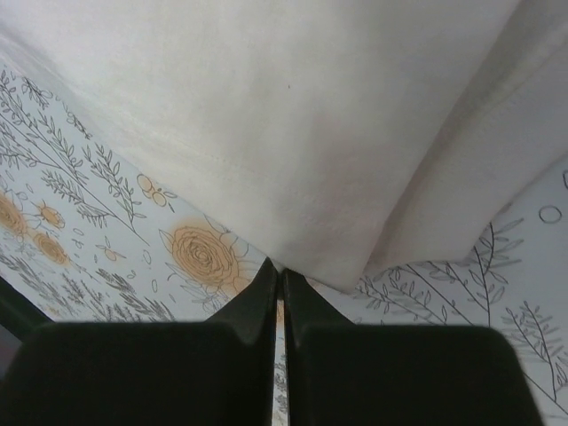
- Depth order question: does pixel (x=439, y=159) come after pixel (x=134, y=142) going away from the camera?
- No
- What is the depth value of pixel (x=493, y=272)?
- Its depth is about 125 millimeters.
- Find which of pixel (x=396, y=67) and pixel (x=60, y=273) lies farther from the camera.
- Pixel (x=60, y=273), it's more distant.
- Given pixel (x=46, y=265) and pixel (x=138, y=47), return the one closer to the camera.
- pixel (x=138, y=47)
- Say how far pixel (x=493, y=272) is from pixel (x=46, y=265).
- Looks like 298 millimeters.
